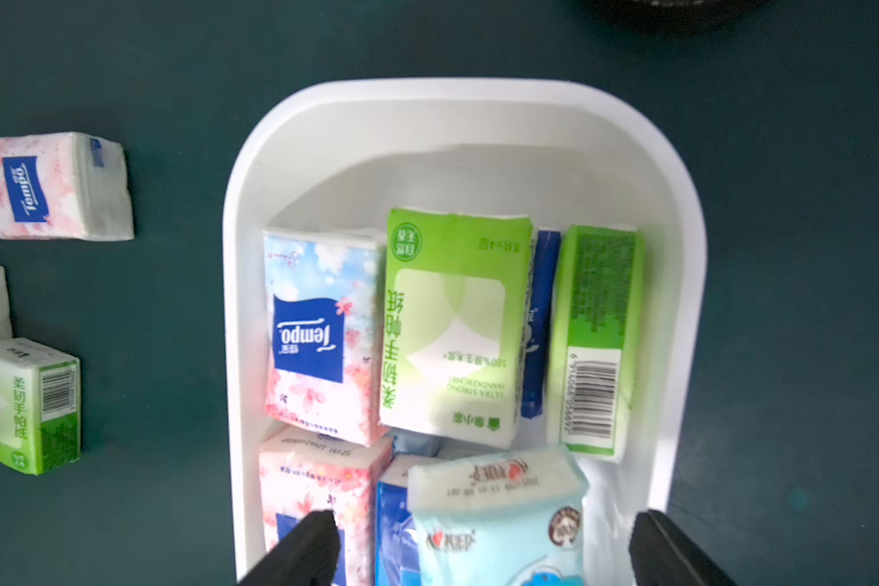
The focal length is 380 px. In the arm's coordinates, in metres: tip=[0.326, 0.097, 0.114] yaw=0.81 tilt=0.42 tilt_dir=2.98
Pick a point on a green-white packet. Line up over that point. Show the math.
Green-white packet: at (456, 323)
Spot straight below the gripper: (509, 476)
Offset right in the image ≈ -0.022 m
Offset up in the image ≈ 0.046 m
Image right, in the arm's axes = (cos(yaw), sin(yaw)) = (cos(0.81), sin(0.81)) = (0.689, 0.724)
Image up, in the arm's axes = (-sin(yaw), cos(yaw)) = (-0.724, 0.689)
Move = offset right * image right + offset up * image up = -0.022 * (0.689, 0.724) + 0.046 * (-0.724, 0.689) = (-0.048, 0.016) m
Goal = tip + move = (0.326, 0.097) + (-0.048, 0.016) = (0.278, 0.113) m
Length of the move = sqrt((-0.048)^2 + 0.016^2) = 0.051 m
Lined up before the move (within 0.02 m)? 0.051 >= 0.02, so no
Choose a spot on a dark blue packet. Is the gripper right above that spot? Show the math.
Dark blue packet: at (542, 318)
Spot straight below the gripper: (509, 476)
Offset right in the image ≈ 0.008 m
Offset up in the image ≈ 0.047 m
Image right, in the arm's axes = (cos(yaw), sin(yaw)) = (cos(0.81), sin(0.81)) = (0.689, 0.724)
Image up, in the arm's axes = (-sin(yaw), cos(yaw)) = (-0.724, 0.689)
Move = offset right * image right + offset up * image up = 0.008 * (0.689, 0.724) + 0.047 * (-0.724, 0.689) = (-0.029, 0.038) m
Goal = tip + move = (0.326, 0.097) + (-0.029, 0.038) = (0.297, 0.135) m
Length of the move = sqrt((-0.029)^2 + 0.038^2) = 0.048 m
Lined up (within 0.02 m)? 0.048 >= 0.02, so no
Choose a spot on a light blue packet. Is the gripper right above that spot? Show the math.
Light blue packet: at (502, 565)
Spot straight below the gripper: (509, 476)
Offset right in the image ≈ 0.000 m
Offset up in the image ≈ -0.022 m
Image right, in the arm's axes = (cos(yaw), sin(yaw)) = (cos(0.81), sin(0.81)) = (0.689, 0.724)
Image up, in the arm's axes = (-sin(yaw), cos(yaw)) = (-0.724, 0.689)
Move = offset right * image right + offset up * image up = 0.000 * (0.689, 0.724) + (-0.022) * (-0.724, 0.689) = (0.016, -0.015) m
Goal = tip + move = (0.326, 0.097) + (0.016, -0.015) = (0.342, 0.082) m
Length of the move = sqrt(0.016^2 + (-0.015)^2) = 0.022 m
Lined up (within 0.02 m)? 0.022 >= 0.02, so no
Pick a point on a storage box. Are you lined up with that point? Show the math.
Storage box: at (451, 98)
Spot straight below the gripper: (509, 476)
Offset right in the image ≈ -0.023 m
Offset up in the image ≈ 0.115 m
Image right, in the arm's axes = (cos(yaw), sin(yaw)) = (cos(0.81), sin(0.81)) = (0.689, 0.724)
Image up, in the arm's axes = (-sin(yaw), cos(yaw)) = (-0.724, 0.689)
Move = offset right * image right + offset up * image up = -0.023 * (0.689, 0.724) + 0.115 * (-0.724, 0.689) = (-0.099, 0.063) m
Goal = tip + move = (0.326, 0.097) + (-0.099, 0.063) = (0.227, 0.160) m
Length of the move = sqrt((-0.099)^2 + 0.063^2) = 0.117 m
Lined up (within 0.02 m)? 0.117 >= 0.02, so no
